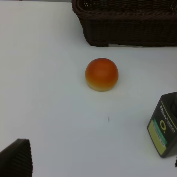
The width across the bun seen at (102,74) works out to 64 mm.
